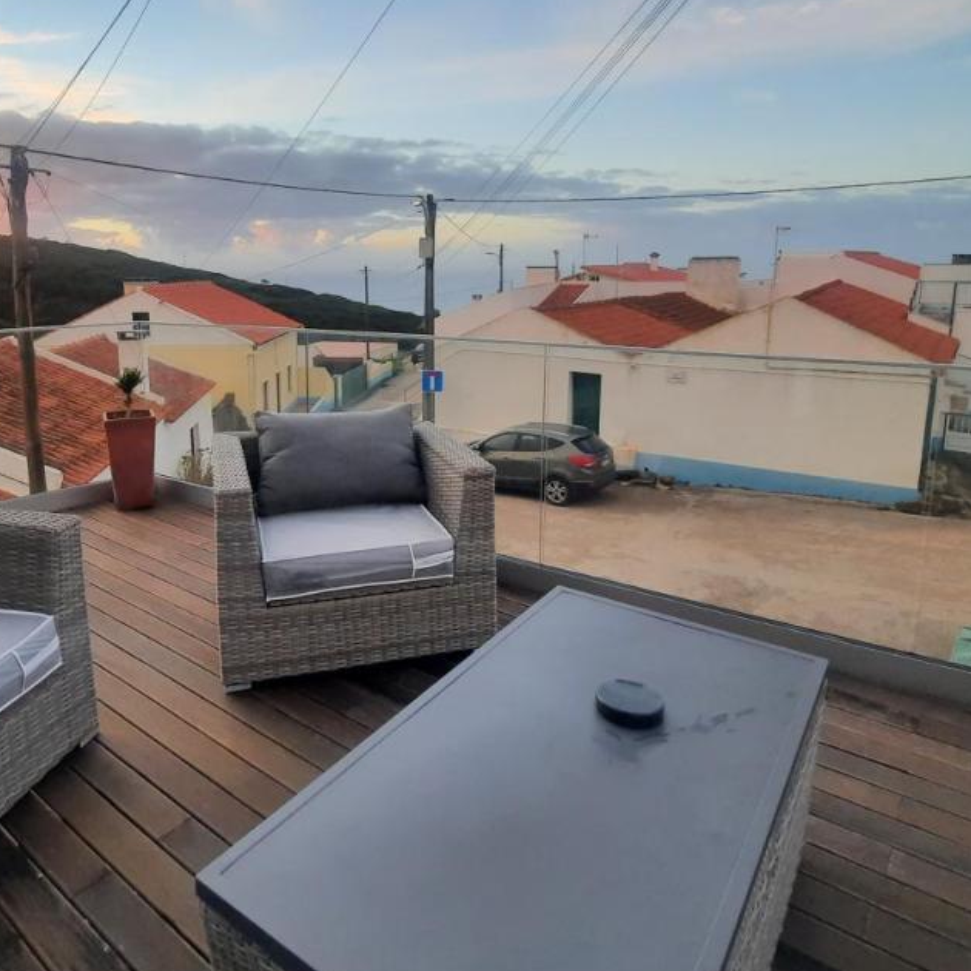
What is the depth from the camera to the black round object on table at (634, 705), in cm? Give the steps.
Opposite edges: (595, 705), (665, 705)
Physical size across the view ≈ 13.0 cm
Size in the image = 665 - 595 = 70 px
Focal length ≈ 730 px
Distance from the camera = focal length · physical size / size in the image = 730 · 13.0 / 70 = 135.6 cm
